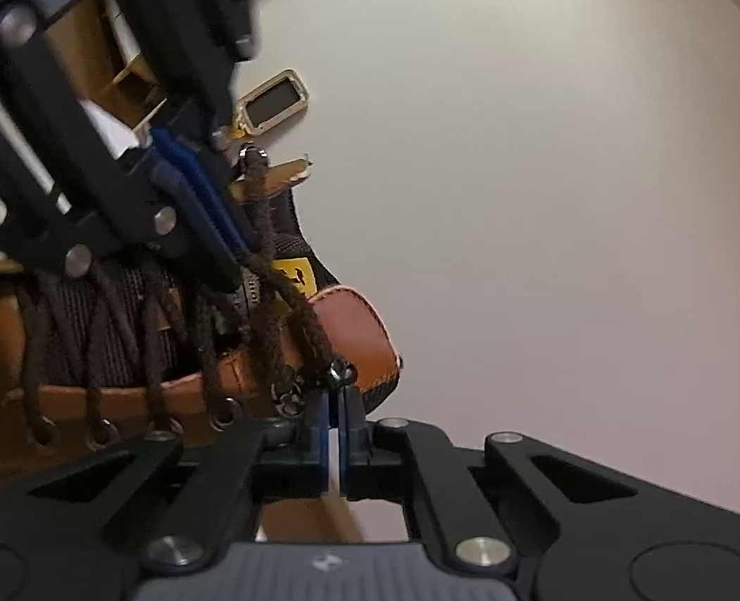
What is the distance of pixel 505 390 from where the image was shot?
149.7cm

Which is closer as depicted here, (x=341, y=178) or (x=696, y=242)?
(x=696, y=242)

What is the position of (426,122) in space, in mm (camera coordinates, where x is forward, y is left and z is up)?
(1696, -197, 602)

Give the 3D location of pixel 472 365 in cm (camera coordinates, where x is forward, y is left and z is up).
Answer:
(154.0, -30.9, -19.6)

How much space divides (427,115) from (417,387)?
90.4cm

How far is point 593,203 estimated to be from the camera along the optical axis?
58.11 inches

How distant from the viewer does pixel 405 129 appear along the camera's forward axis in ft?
5.63

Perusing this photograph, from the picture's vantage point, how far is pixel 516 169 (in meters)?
1.57

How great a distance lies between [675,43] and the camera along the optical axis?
143.1 cm

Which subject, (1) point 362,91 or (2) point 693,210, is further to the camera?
(1) point 362,91

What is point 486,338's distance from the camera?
153.7 cm

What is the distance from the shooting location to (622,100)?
148.3 centimetres

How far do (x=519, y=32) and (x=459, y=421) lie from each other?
4.390 ft

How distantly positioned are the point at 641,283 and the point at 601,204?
0.889ft

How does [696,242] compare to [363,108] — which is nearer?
[696,242]

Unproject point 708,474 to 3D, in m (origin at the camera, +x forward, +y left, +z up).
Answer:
(1.239, -1.002, -0.517)

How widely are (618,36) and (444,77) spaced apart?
65.9 cm

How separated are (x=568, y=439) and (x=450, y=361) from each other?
1.421 ft

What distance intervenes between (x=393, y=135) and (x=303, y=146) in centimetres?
34.6

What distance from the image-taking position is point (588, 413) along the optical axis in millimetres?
1401

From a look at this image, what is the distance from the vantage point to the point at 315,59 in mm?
1879
